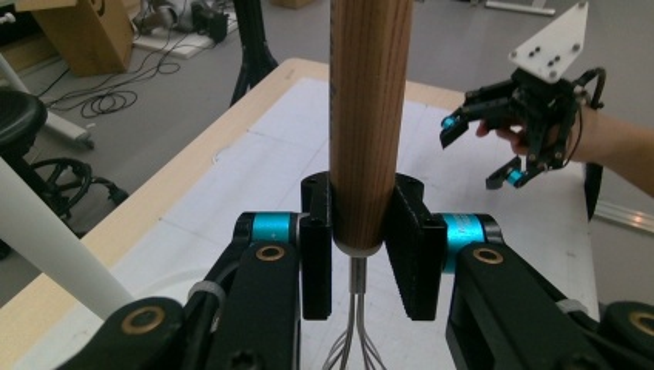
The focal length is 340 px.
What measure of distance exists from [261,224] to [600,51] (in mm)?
2818

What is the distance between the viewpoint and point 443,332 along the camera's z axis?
13.00 inches

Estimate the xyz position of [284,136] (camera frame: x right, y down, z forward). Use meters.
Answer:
(-0.069, -0.079, 0.545)

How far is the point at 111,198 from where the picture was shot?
4.006ft

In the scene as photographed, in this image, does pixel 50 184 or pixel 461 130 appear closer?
pixel 461 130

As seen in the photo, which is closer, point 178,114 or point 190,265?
point 190,265

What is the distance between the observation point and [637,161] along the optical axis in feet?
1.20

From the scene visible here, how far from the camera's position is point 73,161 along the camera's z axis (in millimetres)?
1210

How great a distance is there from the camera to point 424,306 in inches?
3.29

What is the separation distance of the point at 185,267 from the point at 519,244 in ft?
1.29

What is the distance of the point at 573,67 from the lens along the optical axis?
6.421 feet

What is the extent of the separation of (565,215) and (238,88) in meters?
1.30

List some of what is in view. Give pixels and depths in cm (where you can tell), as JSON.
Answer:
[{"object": "handle", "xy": [367, 116], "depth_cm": 8.3}, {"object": "wires", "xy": [353, 347]}]

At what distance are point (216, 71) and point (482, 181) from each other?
180.3 cm

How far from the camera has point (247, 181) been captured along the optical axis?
1.557ft

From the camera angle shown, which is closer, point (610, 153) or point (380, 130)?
point (380, 130)

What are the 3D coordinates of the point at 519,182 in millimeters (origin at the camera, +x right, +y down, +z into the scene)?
(193, -3, 335)

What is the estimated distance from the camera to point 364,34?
75 millimetres
